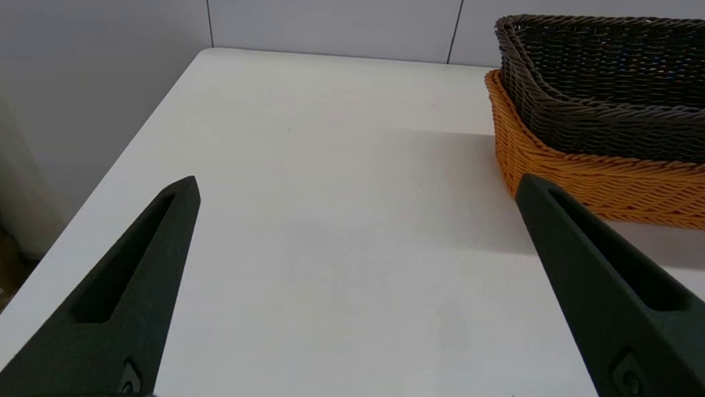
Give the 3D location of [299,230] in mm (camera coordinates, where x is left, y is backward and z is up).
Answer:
(49, -389, -30)

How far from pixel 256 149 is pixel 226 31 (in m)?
0.311

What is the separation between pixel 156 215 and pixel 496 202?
0.405 meters

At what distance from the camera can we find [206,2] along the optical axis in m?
0.654

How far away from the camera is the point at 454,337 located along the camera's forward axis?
1.042 feet

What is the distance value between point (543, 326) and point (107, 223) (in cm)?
37.8

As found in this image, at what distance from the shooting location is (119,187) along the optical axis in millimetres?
406

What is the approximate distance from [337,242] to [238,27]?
46.7cm

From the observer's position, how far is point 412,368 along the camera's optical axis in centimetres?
29.5

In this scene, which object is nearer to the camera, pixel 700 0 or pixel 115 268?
pixel 115 268

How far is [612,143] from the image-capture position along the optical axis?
15.12 inches

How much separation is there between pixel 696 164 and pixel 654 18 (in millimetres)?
216

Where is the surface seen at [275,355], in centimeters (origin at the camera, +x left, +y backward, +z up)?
(5.4, -29.1, -11.0)

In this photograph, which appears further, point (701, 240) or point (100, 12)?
point (100, 12)

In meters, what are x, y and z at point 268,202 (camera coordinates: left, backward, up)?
(0.084, -0.414, -0.004)

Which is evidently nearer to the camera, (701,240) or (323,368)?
(323,368)

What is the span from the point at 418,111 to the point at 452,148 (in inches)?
3.61

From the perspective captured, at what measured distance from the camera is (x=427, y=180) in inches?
18.41

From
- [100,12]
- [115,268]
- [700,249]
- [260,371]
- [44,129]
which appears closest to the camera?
[115,268]

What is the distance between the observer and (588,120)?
1.216ft

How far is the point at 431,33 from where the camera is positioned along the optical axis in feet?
2.265

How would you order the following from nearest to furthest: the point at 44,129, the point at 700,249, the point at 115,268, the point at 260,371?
the point at 115,268
the point at 260,371
the point at 700,249
the point at 44,129

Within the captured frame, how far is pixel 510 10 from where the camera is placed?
0.669 meters
